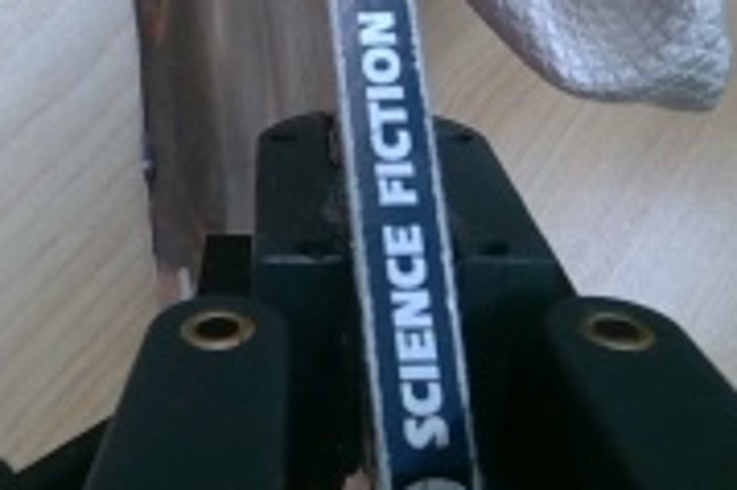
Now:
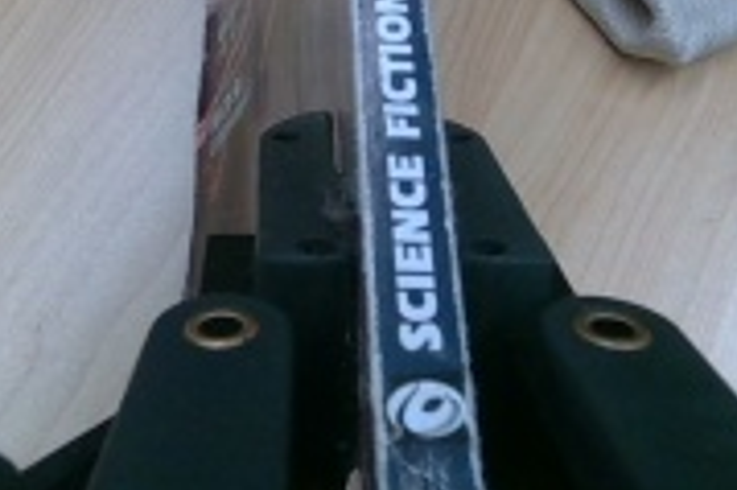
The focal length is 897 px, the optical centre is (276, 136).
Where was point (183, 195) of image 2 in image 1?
[111, 10]
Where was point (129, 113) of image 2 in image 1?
out of view
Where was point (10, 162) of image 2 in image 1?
out of view
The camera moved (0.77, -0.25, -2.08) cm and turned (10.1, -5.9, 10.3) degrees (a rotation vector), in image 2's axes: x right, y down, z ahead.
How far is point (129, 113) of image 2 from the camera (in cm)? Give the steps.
Match in image 1: out of view, so can't triangulate
Depth by eye ≈ 30.3 cm
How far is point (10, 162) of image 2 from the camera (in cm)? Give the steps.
Match in image 1: out of view, so can't triangulate
Depth by eye ≈ 29.7 cm
